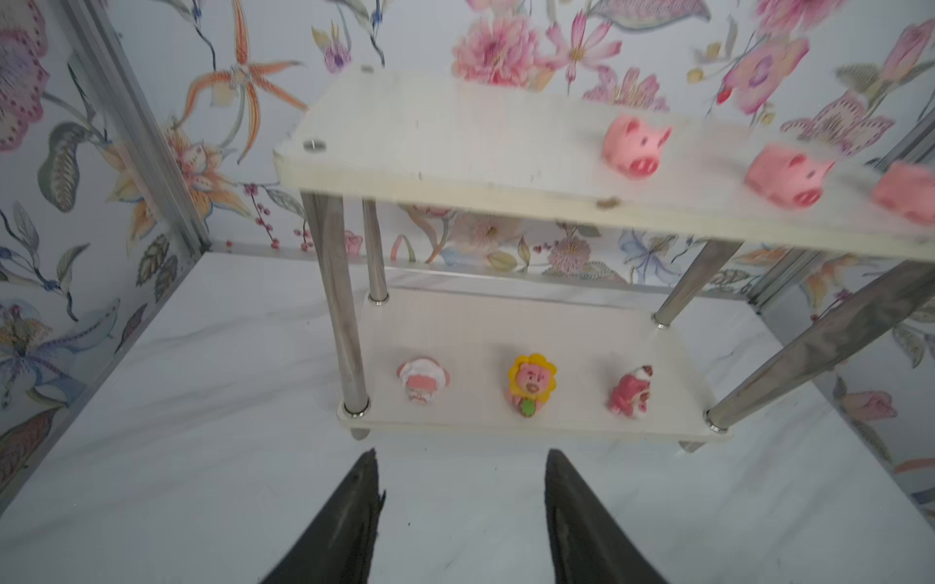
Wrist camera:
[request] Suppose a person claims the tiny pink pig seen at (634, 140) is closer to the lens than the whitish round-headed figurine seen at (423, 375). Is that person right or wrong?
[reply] Right.
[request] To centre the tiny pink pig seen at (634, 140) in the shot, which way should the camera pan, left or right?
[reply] Right.
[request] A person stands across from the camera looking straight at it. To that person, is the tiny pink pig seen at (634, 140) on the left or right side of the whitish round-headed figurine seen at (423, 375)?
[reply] Left.
